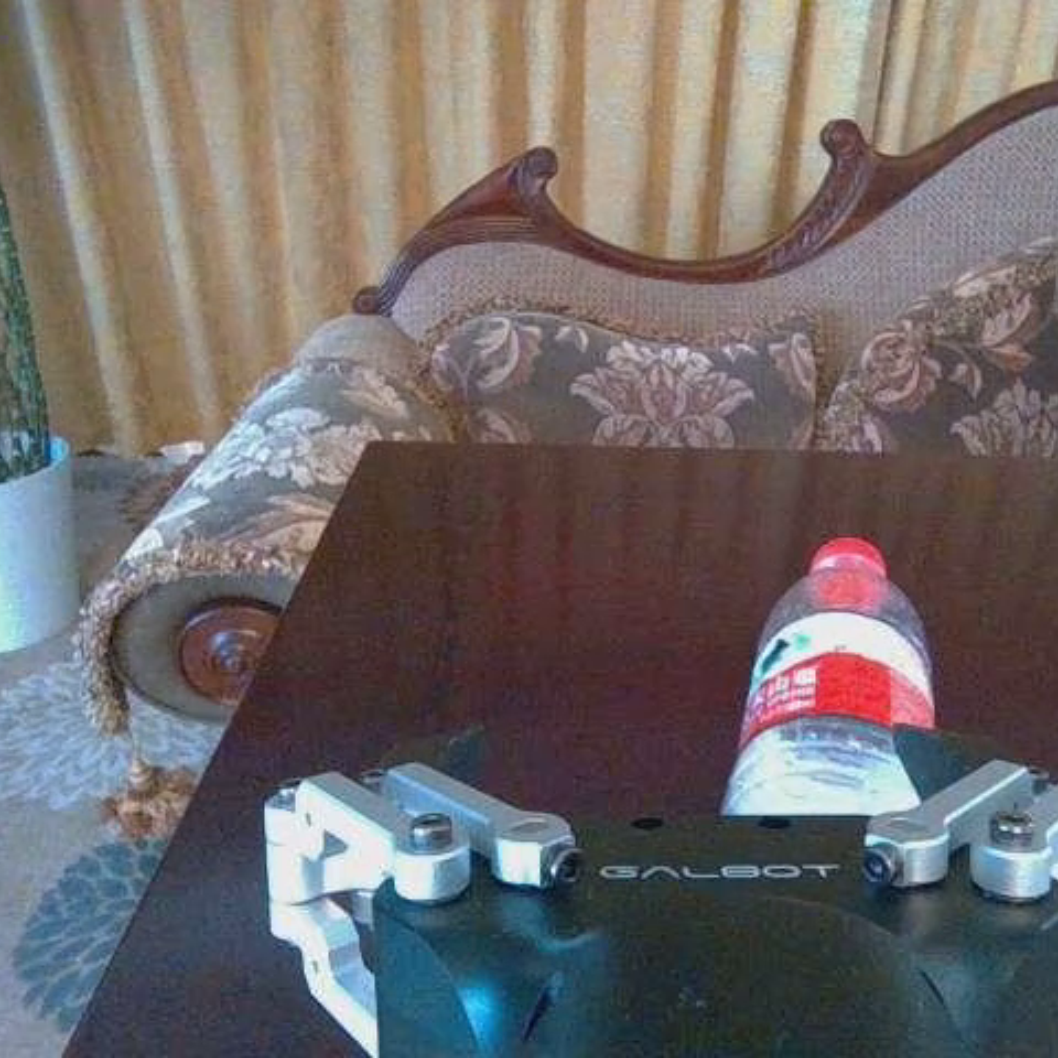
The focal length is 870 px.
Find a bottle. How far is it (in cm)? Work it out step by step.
Position in the image: (843, 671)
Edge pixels: (755, 669), (931, 703)
Size in pixels = sqrt((931 - 755)**2 + (703 - 669)**2) = 179 px
Physical size ~ 5.6 cm
Distance from the camera = focal length * physical size / size in pixels = 870 * 5.6 / 179 = 27.2 cm
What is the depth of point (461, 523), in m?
0.470
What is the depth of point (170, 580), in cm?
83.3
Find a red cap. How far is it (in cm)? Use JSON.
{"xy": [843, 549], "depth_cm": 36.3}
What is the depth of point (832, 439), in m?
1.515
